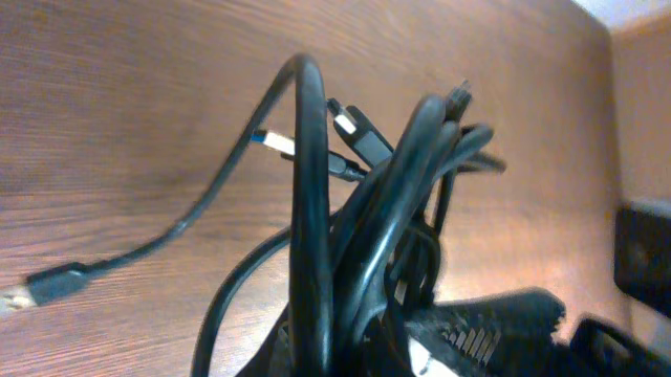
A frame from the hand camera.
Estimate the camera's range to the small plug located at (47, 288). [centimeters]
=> 18.9cm
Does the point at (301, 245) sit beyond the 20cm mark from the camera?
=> no
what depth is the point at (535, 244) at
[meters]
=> 0.510m
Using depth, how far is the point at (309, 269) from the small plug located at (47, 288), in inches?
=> 8.0in
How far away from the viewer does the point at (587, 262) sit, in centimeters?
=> 62.3cm
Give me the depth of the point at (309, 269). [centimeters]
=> 6.6cm
